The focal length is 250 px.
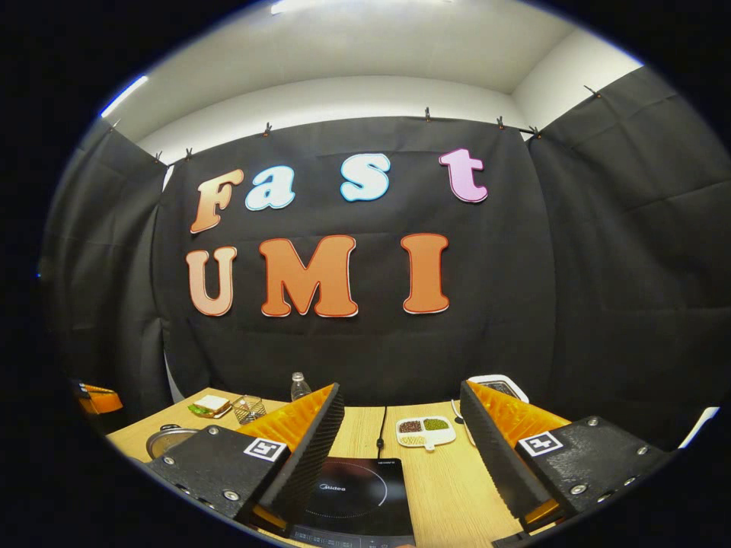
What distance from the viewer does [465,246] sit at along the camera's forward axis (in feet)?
2.704

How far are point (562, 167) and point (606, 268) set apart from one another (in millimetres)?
541

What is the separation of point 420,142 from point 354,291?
749 millimetres

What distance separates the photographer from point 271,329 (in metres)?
0.847

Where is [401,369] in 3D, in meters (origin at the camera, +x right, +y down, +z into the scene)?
(0.121, 0.387, 0.802)

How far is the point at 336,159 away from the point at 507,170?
733 millimetres

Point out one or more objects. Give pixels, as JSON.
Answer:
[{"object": "cooktop", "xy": [356, 494]}, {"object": "pot", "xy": [166, 441]}]

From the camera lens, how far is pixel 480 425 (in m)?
0.089

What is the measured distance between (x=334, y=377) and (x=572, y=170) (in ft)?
4.418

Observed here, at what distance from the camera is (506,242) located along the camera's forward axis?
0.809 m

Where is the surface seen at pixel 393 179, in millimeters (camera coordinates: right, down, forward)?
(97, -412, 865)

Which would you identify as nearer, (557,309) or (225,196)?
(557,309)

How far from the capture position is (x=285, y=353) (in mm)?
837

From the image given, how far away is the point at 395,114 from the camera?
3.122 feet

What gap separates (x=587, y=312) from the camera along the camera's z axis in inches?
23.24

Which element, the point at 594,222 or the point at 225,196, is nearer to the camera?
the point at 594,222

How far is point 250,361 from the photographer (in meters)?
0.850
